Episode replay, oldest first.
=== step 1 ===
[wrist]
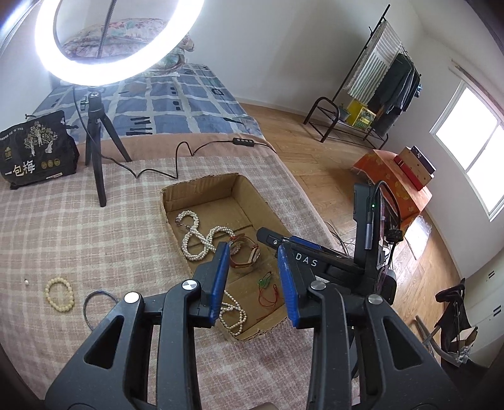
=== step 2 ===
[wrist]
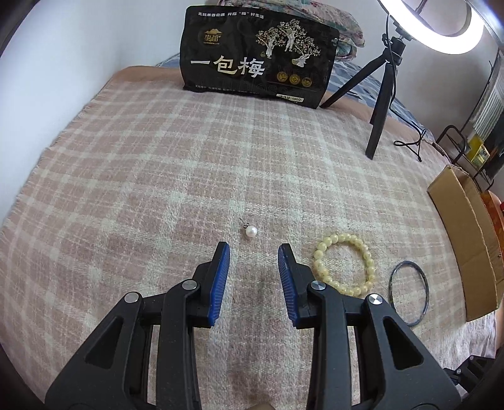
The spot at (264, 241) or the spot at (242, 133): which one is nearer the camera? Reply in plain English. The spot at (264, 241), by the look of it.
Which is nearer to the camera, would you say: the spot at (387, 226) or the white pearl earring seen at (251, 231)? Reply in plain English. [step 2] The white pearl earring seen at (251, 231) sits closer.
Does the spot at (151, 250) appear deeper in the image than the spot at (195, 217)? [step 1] nope
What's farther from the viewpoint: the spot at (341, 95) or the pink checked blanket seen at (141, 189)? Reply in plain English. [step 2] It's the spot at (341, 95).
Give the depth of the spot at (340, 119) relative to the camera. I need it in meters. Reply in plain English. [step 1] I'd say 1.75m.
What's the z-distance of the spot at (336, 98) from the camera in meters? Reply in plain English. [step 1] Its depth is about 1.82m.
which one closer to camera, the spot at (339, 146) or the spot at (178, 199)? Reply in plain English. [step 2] The spot at (178, 199), I think.
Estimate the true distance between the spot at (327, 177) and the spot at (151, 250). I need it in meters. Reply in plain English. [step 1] Roughly 1.30m.
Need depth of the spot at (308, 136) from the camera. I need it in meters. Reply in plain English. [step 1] 1.70m or so.
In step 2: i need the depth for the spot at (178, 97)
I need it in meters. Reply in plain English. 0.25m, roughly.
